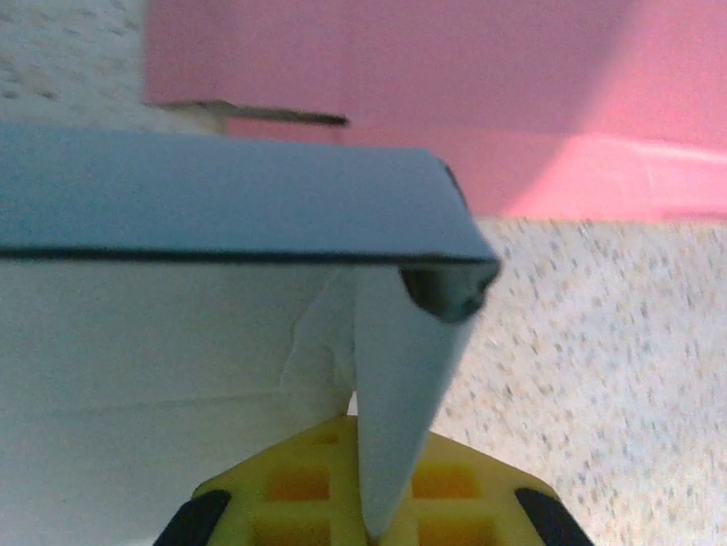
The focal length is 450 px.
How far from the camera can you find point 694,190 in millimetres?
163

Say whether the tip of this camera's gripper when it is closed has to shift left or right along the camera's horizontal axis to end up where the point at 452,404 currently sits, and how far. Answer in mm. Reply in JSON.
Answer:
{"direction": "right", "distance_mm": 27}

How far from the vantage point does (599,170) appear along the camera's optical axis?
0.15m

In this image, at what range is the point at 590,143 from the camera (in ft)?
0.47

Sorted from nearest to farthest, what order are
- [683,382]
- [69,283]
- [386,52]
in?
[69,283] < [386,52] < [683,382]

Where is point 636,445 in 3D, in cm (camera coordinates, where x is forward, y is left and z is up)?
(16.2, -10.0, -6.2)

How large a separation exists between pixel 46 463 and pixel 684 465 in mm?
213

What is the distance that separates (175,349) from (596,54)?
15.5 cm

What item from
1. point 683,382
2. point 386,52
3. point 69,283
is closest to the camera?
point 69,283

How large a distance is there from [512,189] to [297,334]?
84mm

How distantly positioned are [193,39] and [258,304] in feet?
0.24

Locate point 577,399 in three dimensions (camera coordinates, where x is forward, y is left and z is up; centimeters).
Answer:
(15.6, -7.5, -4.3)

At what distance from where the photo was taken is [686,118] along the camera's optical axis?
151 mm

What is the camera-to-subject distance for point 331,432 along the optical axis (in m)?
0.08

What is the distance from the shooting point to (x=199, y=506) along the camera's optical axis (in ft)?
0.20

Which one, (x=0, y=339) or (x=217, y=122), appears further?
(x=217, y=122)

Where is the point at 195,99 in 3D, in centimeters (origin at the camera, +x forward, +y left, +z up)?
(11.9, 4.6, 4.8)

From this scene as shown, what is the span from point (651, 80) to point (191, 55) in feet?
0.47

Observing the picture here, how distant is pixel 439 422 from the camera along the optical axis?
0.14 meters

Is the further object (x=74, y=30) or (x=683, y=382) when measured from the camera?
(x=683, y=382)

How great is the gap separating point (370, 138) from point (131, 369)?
0.09 m

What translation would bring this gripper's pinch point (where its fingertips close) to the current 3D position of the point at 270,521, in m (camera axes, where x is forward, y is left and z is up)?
(-0.034, 0.014, 0.002)

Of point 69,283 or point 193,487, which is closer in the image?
point 69,283

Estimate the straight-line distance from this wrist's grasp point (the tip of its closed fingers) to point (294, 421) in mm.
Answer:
35

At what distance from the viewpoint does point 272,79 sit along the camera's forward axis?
11.8 cm

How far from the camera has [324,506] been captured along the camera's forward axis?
0.198 feet

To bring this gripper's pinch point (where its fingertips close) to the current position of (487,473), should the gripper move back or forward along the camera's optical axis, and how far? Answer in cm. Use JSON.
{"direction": "back", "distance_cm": 2.5}
